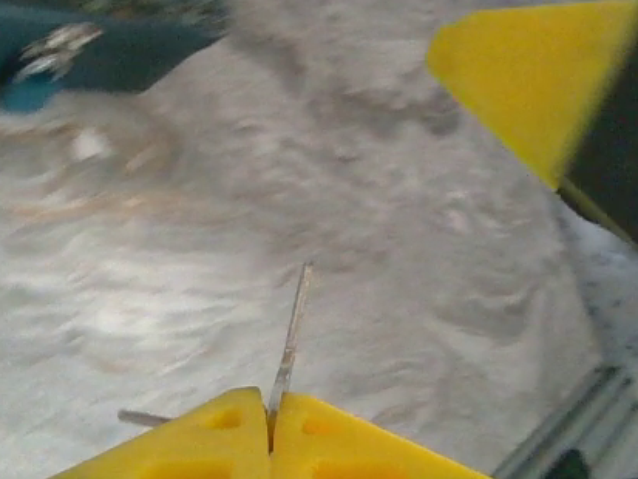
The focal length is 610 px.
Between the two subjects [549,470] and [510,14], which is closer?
[510,14]

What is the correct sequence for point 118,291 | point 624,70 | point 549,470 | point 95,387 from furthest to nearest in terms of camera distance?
point 549,470 > point 118,291 > point 95,387 > point 624,70

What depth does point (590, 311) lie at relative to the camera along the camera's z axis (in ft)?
2.629

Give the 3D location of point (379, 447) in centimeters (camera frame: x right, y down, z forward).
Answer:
(0.7, 2.5, 7.5)

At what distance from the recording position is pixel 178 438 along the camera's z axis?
0.249 feet

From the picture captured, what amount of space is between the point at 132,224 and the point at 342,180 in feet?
0.622

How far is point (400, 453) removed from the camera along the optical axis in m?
0.074

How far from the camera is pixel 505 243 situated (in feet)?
2.081

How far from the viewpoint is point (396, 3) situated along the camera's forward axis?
60.1cm

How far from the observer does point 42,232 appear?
0.277m

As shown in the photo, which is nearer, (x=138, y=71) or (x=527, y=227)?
(x=138, y=71)

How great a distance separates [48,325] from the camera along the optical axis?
269 mm

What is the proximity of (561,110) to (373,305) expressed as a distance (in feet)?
1.109

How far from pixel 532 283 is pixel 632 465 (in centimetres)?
24.9

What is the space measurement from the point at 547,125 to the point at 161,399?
24.4 centimetres

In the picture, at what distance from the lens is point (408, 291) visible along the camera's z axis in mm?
486

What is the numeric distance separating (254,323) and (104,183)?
12.0cm

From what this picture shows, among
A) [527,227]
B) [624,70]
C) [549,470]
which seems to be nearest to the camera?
[624,70]

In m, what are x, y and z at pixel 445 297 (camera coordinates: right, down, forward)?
(0.105, 0.048, 0.525)

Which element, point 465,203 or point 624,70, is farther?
point 465,203

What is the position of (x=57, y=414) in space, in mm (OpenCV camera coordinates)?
(-116, 78, 263)

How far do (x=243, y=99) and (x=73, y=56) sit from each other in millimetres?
154

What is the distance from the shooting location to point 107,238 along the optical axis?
0.302 meters
